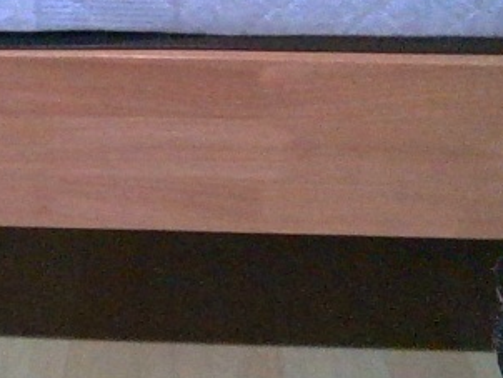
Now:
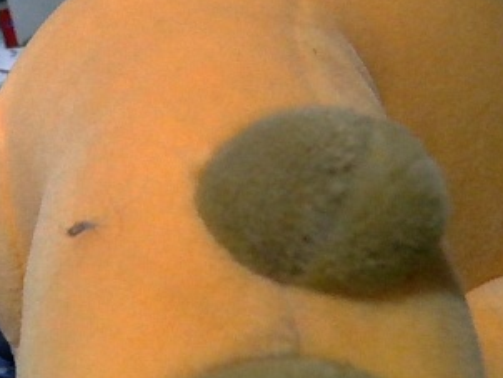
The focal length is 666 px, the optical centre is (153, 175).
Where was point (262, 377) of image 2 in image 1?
moved
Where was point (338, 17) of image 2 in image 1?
out of view
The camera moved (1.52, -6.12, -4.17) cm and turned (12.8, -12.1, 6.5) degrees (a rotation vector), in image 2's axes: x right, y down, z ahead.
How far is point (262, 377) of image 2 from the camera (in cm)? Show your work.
Match in image 1: it moved, so can't triangulate
Depth ≈ 5.8 cm
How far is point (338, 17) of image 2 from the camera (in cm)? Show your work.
Match in image 1: out of view, so can't triangulate
Depth ≈ 11.1 cm
